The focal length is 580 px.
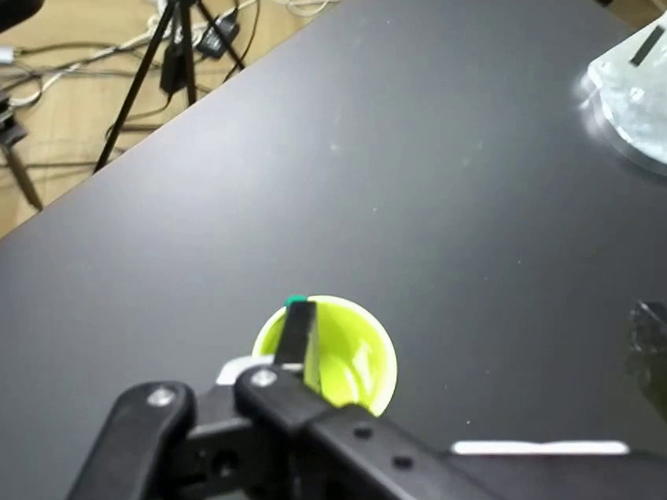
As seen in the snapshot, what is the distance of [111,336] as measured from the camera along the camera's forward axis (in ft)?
1.381

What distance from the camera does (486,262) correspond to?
1.661 ft

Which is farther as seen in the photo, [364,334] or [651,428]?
[651,428]

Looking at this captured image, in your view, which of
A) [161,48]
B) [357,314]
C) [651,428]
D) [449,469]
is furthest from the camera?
[161,48]

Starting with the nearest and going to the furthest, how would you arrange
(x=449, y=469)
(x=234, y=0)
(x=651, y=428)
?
(x=449, y=469) < (x=651, y=428) < (x=234, y=0)

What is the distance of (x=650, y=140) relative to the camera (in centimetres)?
59.8

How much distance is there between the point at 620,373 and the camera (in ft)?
1.567

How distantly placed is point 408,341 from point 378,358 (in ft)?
0.354

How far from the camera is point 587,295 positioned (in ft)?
1.670

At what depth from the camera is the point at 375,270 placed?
19.03 inches

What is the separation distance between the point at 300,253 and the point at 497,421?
0.206 m

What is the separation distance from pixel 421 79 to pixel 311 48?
0.387 ft

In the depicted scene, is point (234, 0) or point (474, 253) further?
point (234, 0)

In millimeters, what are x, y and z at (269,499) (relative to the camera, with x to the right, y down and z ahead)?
(-12, 48, 112)

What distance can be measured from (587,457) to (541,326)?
1.370 ft

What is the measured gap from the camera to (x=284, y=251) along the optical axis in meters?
0.476

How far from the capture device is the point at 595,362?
0.478m

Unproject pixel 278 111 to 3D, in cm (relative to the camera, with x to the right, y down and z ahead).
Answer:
(-5.1, -13.0, 54.5)

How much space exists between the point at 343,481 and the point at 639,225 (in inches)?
22.33

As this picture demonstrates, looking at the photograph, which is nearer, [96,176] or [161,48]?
[96,176]

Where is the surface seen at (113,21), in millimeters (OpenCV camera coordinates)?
(-573, -599, 1553)

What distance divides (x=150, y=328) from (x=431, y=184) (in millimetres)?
276

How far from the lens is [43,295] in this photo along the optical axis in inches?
16.83
